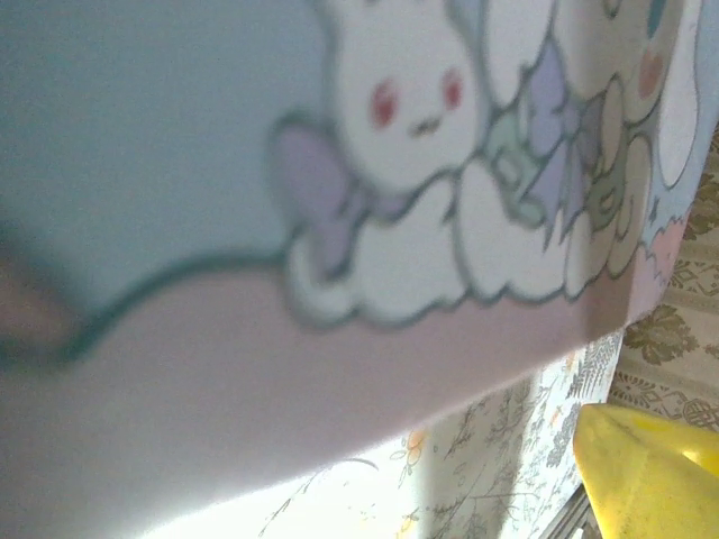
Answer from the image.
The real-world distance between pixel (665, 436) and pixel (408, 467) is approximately 5.1in.
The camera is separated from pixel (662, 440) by 2.9in.
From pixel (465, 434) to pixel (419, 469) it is 1.5in.
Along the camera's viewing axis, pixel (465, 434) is 8.7in out.
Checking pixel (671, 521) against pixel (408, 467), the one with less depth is pixel (671, 521).
